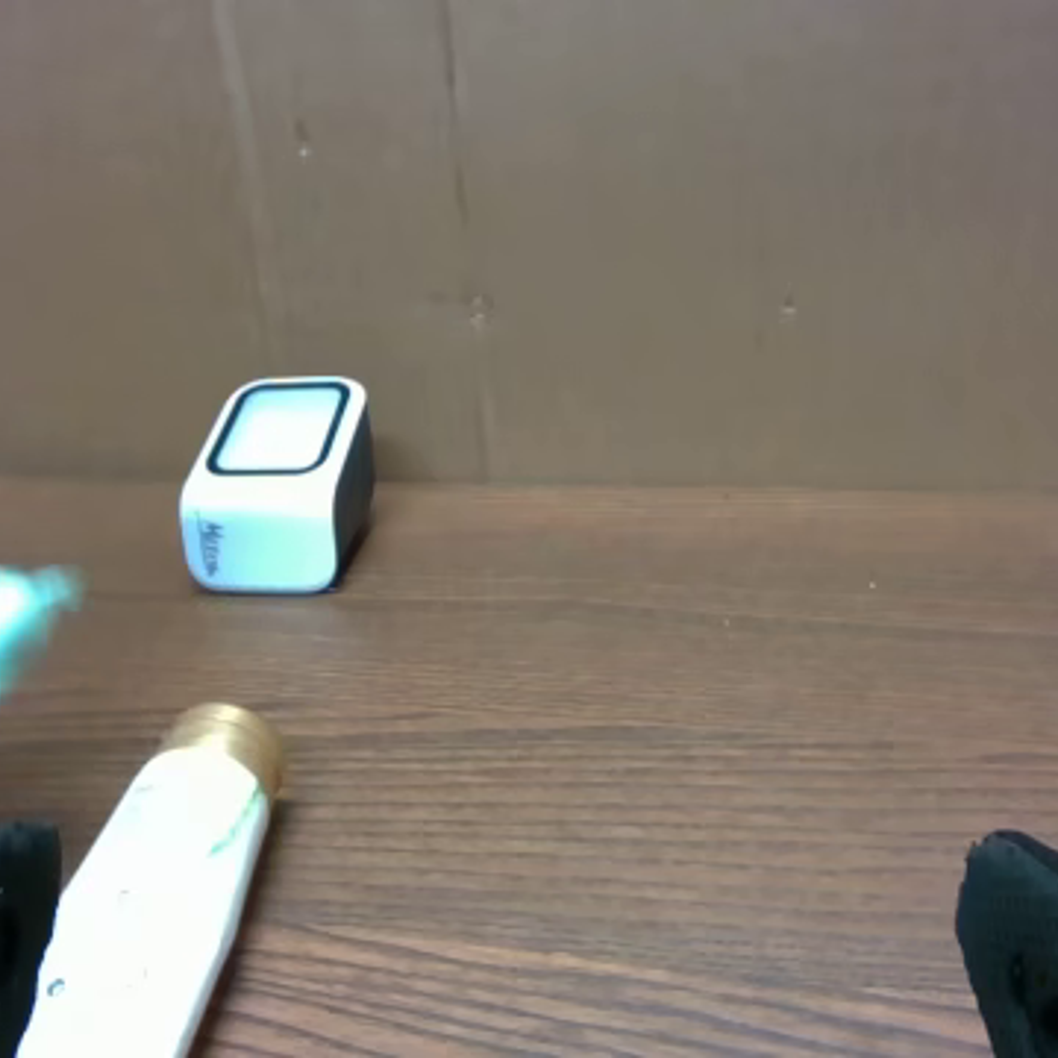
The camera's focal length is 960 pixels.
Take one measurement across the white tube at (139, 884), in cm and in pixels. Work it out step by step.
Physical size ≈ 5.6 cm
Endpoints: (79, 867), (240, 914)
Size in the image = √((240 - 79)² + (914 - 867)²) = 168 px
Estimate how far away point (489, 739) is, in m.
0.410
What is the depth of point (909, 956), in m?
0.297
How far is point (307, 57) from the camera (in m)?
0.575
